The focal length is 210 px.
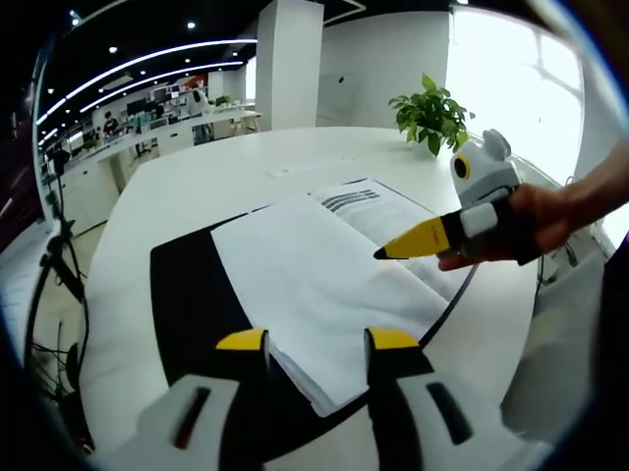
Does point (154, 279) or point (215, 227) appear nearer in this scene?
point (154, 279)

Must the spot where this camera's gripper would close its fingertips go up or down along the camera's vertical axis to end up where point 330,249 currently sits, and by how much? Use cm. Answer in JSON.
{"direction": "up", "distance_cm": 4.0}

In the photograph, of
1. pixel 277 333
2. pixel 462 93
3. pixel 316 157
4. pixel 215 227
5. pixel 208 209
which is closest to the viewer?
pixel 277 333

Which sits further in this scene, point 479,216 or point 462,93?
point 462,93

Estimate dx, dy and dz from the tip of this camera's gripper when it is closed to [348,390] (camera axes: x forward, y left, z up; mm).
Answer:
(23, -23, -72)

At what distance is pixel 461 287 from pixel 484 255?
9.0cm

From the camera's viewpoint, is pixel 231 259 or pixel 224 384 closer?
pixel 224 384

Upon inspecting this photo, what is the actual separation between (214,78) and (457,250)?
7763 millimetres

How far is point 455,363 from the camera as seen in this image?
0.490ft

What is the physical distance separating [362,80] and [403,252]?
325.7cm

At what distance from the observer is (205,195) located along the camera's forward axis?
39.3cm

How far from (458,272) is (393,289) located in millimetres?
113

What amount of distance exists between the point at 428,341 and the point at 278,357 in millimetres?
152

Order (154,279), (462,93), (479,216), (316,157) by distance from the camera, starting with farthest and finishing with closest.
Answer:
1. (462,93)
2. (316,157)
3. (154,279)
4. (479,216)

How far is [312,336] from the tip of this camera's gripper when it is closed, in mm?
74

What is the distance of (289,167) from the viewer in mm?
524

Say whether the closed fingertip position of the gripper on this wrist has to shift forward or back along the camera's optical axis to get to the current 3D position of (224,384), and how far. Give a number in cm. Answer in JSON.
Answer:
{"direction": "back", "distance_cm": 5.7}

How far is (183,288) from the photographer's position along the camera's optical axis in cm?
21.0

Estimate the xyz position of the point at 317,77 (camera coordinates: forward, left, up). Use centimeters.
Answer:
(234.5, -1.2, 228.8)

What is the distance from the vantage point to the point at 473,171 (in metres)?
0.159

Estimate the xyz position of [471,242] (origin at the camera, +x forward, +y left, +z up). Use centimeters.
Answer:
(13.1, -12.2, -0.6)

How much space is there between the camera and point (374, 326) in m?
0.186

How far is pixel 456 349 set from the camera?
162mm

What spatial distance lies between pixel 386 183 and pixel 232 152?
1.712 ft

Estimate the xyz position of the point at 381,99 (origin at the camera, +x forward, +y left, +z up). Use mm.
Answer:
(2318, -895, 1885)

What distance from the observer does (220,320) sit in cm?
18.6

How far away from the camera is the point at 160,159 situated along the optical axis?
0.663m
